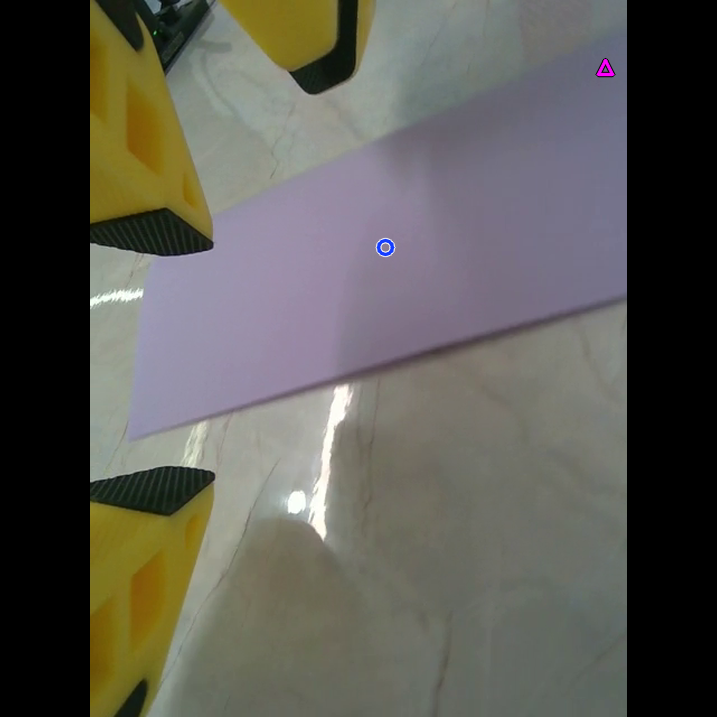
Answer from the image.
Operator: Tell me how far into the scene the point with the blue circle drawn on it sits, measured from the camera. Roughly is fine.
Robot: 14 centimetres
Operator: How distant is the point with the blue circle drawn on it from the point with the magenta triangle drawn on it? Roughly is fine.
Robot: 10 centimetres
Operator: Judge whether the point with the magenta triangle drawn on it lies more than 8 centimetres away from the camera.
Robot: Yes
